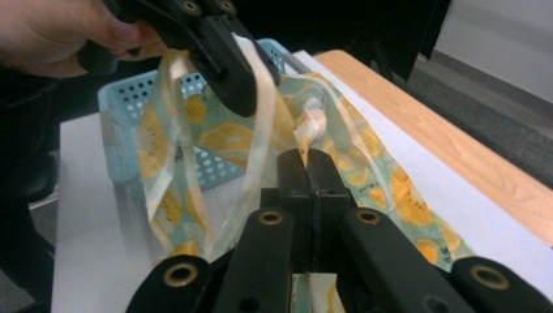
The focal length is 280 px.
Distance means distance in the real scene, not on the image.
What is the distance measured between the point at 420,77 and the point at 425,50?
240 mm

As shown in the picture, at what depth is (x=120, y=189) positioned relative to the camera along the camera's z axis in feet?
1.303

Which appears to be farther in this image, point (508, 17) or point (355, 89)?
point (508, 17)

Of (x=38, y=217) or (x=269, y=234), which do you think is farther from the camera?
(x=38, y=217)

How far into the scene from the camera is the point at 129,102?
1.507 feet

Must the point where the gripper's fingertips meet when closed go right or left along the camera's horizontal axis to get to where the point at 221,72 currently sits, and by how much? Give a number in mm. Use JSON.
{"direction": "left", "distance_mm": 32}

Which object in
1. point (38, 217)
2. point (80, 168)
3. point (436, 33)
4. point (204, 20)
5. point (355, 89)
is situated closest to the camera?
point (204, 20)

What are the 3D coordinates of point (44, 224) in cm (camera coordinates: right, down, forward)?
(-93.4, 28.0, 113.7)

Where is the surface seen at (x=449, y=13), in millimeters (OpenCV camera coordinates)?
(965, -792, 1565)

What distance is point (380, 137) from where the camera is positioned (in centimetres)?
43.5

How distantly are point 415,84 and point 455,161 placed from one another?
1385 millimetres

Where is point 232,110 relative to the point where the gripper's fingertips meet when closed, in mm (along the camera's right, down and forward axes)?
(-28, -27, 13)

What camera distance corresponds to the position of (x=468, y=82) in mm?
1596

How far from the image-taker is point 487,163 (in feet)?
1.349

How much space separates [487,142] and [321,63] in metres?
1.087

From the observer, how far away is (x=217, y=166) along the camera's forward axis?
14.29 inches

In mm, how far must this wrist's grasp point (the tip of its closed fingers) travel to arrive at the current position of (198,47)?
67

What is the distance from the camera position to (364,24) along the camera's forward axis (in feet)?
4.816

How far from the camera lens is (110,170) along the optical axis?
31.0 centimetres

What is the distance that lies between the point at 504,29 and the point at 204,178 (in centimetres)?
168.9

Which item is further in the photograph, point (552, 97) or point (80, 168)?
point (552, 97)

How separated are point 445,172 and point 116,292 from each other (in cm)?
42.1

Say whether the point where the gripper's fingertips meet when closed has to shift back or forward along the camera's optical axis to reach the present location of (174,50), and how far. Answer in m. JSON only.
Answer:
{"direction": "forward", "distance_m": 0.023}

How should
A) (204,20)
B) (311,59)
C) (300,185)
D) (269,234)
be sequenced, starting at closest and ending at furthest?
1. (269,234)
2. (300,185)
3. (204,20)
4. (311,59)

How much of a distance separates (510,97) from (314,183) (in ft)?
6.003

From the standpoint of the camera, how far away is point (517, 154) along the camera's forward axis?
3.992 feet

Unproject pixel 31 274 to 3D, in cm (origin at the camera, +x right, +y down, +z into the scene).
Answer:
(-43.9, 21.4, 50.7)
